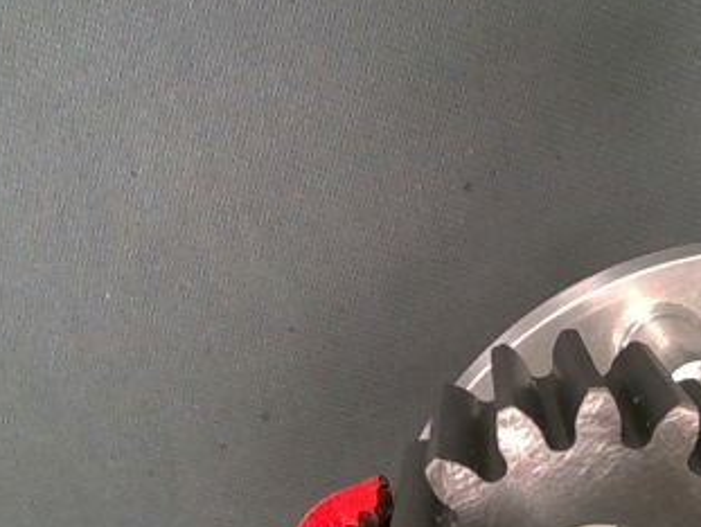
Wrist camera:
### How far does the camera sit from the point at (188, 25)?
roughly 14.5 centimetres

### Distance from the point at (267, 476) to the point at (560, 176)?
roughly 7.5 centimetres

### Tell me the distance between the camera and the point at (253, 57).
roughly 14.5 centimetres

### distance camera the point at (244, 374)
roughly 15.8 centimetres

### What is the depth value of the point at (267, 476)?
roughly 16.2 centimetres

### please estimate depth for the point at (560, 176)
roughly 14.6 centimetres

### I need to know: is the point at (652, 100) over 20 centimetres from the camera?
no

